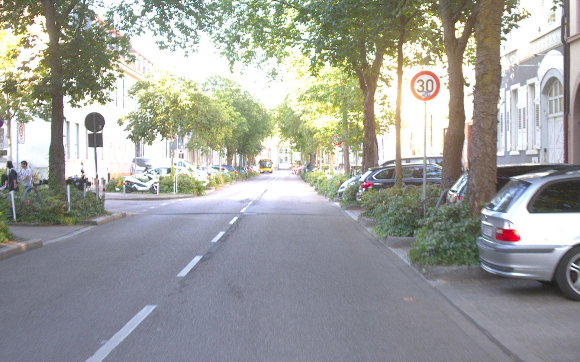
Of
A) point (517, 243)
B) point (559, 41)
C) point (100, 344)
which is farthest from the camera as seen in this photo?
point (559, 41)

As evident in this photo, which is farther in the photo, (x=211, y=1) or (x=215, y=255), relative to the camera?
(x=211, y=1)

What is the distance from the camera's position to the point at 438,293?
42.9 feet

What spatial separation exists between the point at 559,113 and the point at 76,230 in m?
17.3

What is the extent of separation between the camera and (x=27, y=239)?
2041 cm

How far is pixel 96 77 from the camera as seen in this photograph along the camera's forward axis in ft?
92.3

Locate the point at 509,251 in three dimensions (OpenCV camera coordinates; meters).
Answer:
(2.41, 0.80, 11.28)

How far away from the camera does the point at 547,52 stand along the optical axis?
3477 centimetres

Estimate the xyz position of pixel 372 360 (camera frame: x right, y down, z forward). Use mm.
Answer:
(691, 1484, 8440)

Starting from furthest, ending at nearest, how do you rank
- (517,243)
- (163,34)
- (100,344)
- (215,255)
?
(163,34) > (215,255) > (517,243) > (100,344)

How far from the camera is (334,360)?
27.6 ft

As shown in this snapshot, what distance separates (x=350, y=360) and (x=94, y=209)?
20.3 metres

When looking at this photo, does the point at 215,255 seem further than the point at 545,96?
No

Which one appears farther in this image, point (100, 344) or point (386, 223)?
point (386, 223)

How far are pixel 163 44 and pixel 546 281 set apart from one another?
1995 cm

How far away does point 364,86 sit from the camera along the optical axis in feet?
141

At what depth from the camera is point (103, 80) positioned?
27363 millimetres

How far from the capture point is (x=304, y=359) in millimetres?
8331

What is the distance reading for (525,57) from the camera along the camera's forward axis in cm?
3801

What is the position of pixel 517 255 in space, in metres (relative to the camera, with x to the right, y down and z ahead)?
(2.46, 0.83, 11.11)

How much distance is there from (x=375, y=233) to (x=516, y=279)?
12593mm

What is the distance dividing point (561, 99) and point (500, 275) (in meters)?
23.5

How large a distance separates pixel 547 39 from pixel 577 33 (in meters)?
3.59
